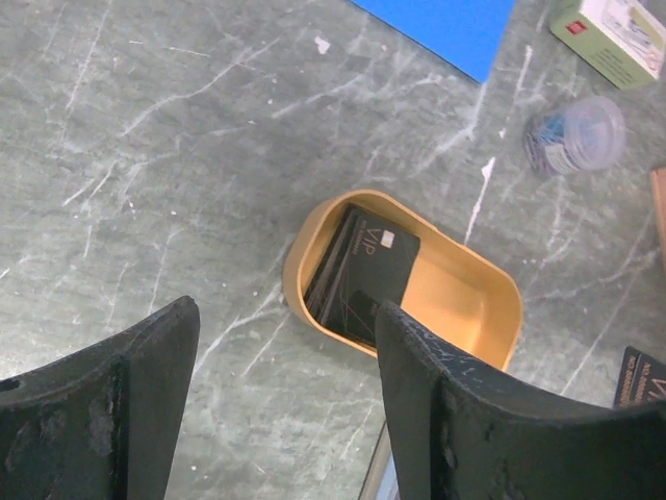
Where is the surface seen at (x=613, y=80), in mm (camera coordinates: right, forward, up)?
(275, 456, 166)

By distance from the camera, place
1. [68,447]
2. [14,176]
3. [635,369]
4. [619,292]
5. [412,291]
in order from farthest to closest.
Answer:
[619,292]
[412,291]
[14,176]
[635,369]
[68,447]

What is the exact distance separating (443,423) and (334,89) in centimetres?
30.4

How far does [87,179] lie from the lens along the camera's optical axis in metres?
0.271

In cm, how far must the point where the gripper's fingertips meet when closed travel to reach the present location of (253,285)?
17.2

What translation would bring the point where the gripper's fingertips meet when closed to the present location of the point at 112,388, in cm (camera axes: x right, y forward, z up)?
(-2.5, -6.8, -0.7)

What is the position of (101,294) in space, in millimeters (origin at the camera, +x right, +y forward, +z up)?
(-147, 275, -28)

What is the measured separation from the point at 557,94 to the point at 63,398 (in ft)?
1.570

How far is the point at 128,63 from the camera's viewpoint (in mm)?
280

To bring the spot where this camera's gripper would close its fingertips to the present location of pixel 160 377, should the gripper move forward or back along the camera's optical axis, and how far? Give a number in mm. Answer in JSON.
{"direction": "back", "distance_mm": 42}

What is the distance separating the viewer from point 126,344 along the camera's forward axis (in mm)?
96

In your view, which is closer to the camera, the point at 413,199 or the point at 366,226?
the point at 366,226

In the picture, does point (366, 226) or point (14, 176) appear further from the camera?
point (366, 226)

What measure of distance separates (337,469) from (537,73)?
388 millimetres

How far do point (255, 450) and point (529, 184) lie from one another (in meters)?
0.328

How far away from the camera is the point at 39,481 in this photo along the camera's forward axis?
5.9cm

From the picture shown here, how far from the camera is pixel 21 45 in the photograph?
0.256m

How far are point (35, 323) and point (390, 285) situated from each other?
0.766 ft

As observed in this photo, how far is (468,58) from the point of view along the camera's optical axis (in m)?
0.389

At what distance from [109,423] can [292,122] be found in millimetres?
278

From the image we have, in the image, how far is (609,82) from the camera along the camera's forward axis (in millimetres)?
465

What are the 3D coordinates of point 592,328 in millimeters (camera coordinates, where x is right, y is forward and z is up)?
(257, 458, -78)

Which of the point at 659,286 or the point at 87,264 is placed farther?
the point at 659,286

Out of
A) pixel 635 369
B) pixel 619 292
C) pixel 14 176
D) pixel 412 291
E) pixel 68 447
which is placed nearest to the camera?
pixel 68 447

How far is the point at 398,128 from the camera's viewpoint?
0.364m

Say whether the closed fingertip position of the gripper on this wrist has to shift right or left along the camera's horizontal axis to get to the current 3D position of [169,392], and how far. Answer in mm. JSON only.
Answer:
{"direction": "left", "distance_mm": 27}

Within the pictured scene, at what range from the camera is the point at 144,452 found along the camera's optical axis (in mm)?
96
